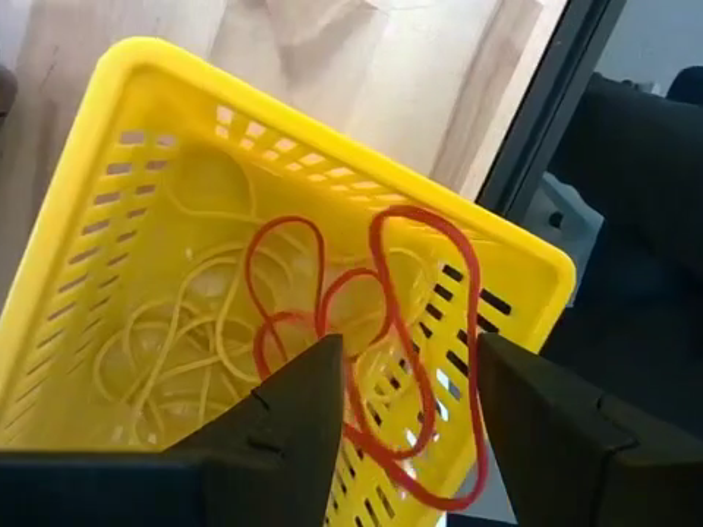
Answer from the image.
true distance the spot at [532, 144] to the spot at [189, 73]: 120 mm
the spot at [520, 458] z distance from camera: 82 mm
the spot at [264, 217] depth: 146 mm
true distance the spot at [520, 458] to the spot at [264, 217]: 98 mm
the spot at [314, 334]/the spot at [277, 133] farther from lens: the spot at [314, 334]
